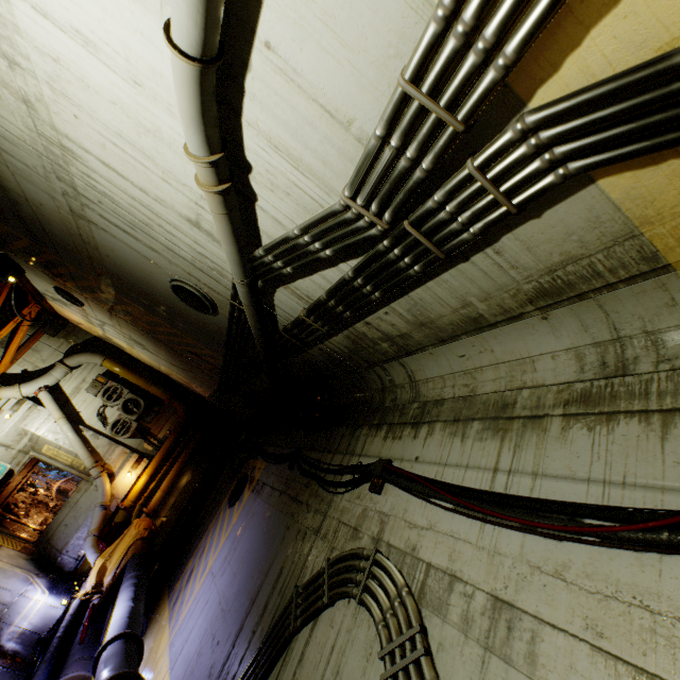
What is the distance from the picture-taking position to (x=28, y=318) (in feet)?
38.6

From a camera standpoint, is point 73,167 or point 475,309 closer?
point 475,309

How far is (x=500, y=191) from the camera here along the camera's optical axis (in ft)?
6.41

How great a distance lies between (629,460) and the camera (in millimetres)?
2016

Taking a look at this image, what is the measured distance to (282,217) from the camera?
3.11 metres

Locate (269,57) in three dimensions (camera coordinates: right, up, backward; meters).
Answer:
(-0.42, 1.67, -2.01)

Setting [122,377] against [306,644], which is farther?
[122,377]

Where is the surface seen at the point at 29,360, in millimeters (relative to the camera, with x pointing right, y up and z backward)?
(-11754, -784, -12859)

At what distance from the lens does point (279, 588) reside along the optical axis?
14.4ft

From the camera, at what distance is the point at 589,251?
84.3 inches

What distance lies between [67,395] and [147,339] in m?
6.01

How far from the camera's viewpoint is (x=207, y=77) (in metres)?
2.06

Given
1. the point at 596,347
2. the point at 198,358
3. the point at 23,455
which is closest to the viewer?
the point at 596,347

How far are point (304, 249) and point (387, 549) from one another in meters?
2.93

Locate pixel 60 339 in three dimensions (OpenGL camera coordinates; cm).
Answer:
(-1106, 2, -1344)

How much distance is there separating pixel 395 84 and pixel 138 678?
21.3 ft

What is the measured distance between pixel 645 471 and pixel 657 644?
0.80 m

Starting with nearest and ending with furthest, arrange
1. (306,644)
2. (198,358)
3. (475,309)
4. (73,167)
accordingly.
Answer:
(475,309)
(306,644)
(73,167)
(198,358)

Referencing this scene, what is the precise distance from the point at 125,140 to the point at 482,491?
4349 millimetres

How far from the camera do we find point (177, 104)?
88.4 inches

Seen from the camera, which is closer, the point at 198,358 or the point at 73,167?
the point at 73,167

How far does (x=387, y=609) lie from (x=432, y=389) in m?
2.18

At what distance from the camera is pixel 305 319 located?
4.31 metres
